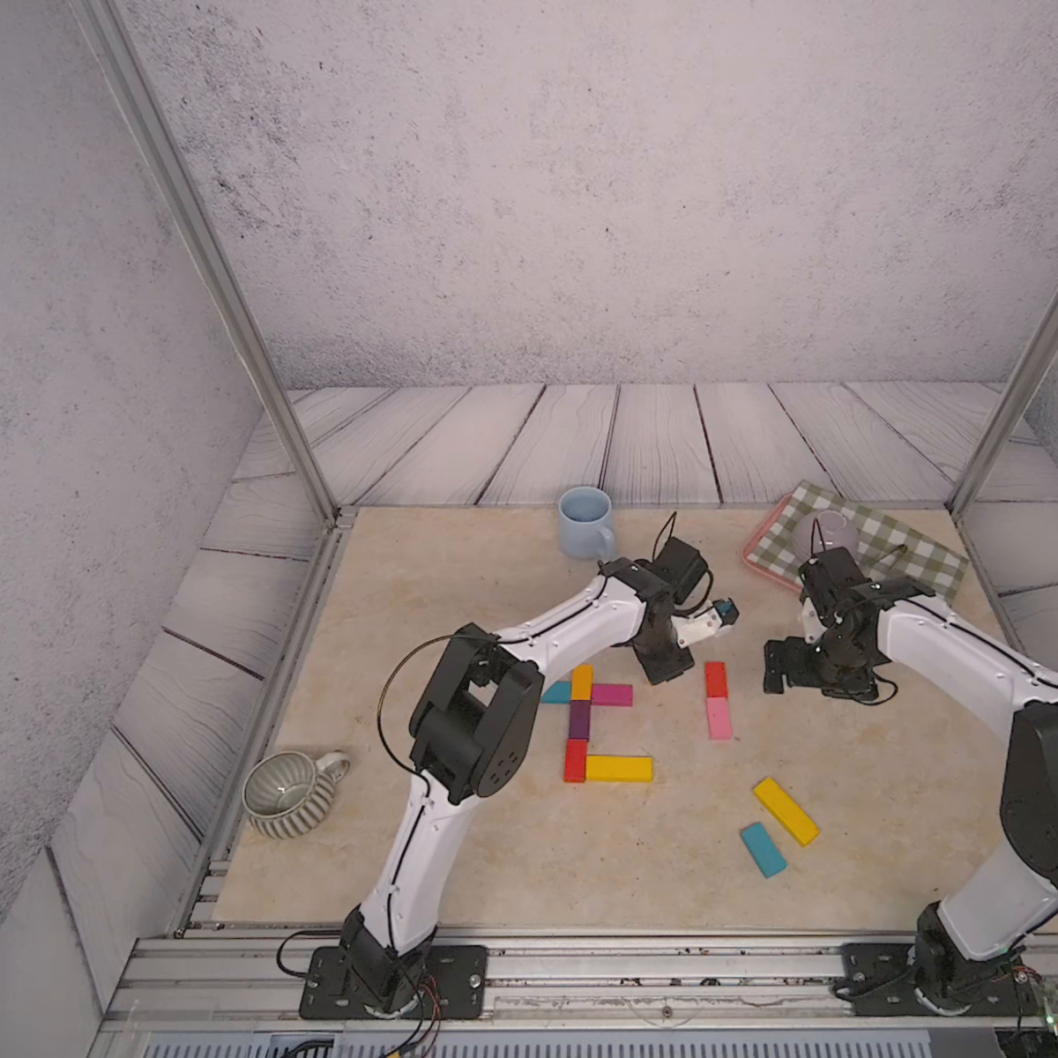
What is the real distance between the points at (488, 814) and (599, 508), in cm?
52.3
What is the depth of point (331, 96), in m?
0.777
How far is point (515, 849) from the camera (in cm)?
84.8
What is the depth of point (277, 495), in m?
1.097
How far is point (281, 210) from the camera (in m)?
0.873
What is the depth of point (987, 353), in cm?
103.6
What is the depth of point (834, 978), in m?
0.758
